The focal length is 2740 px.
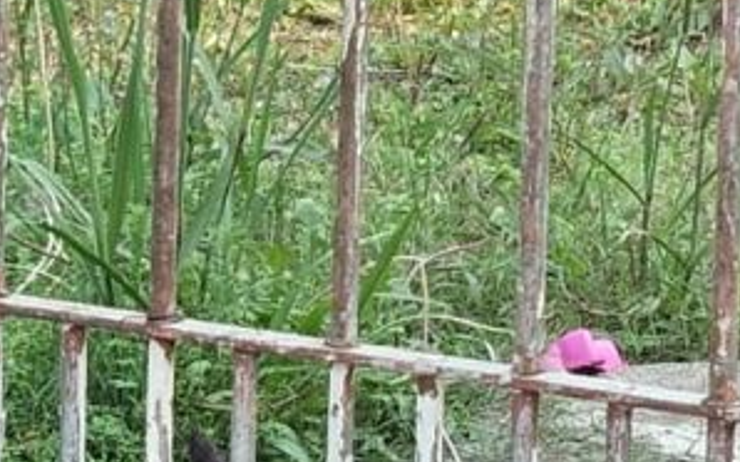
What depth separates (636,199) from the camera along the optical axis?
250 inches

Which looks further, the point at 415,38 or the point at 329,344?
the point at 415,38

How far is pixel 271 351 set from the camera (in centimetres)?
283

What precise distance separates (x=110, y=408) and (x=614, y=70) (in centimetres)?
261

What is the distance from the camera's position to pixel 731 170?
260 centimetres

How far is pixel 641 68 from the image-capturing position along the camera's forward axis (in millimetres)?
7591

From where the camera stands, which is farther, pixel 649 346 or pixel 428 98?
pixel 428 98

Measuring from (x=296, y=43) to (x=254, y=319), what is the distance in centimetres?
323

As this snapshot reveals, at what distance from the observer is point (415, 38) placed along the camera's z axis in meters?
8.08

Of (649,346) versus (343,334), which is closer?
(343,334)

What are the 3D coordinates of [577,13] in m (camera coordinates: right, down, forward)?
(0.65, -0.68, 8.56)

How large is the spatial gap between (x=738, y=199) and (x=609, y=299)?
11.1 feet

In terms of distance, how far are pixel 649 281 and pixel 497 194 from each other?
2.36 ft

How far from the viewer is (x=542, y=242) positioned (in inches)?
105

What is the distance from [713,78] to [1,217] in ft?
14.7

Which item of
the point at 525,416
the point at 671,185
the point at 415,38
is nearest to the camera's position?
the point at 525,416

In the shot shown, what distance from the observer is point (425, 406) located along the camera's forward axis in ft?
9.16

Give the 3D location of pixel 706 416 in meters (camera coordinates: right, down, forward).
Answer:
(0.33, 0.18, 2.65)

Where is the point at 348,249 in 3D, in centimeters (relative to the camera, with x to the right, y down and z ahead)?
(-2, 2, 277)

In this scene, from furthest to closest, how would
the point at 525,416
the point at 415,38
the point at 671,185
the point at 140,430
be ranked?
1. the point at 415,38
2. the point at 671,185
3. the point at 140,430
4. the point at 525,416

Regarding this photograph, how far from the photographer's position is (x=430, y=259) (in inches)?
213

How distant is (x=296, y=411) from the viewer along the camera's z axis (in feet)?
16.7

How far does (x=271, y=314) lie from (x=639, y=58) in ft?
9.30
